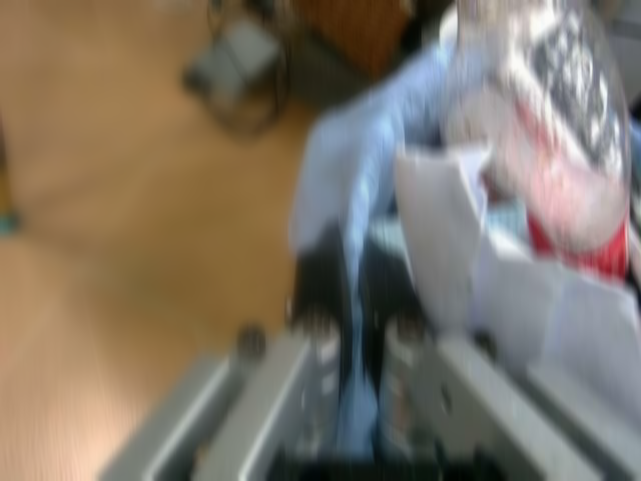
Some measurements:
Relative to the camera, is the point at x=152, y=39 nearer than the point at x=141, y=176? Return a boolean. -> false
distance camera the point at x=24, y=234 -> 0.514 m
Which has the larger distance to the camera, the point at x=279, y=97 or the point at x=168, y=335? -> the point at x=279, y=97
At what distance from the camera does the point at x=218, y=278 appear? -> 0.598 m
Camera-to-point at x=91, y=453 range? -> 0.416 m
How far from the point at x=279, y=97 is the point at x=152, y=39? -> 0.342 m
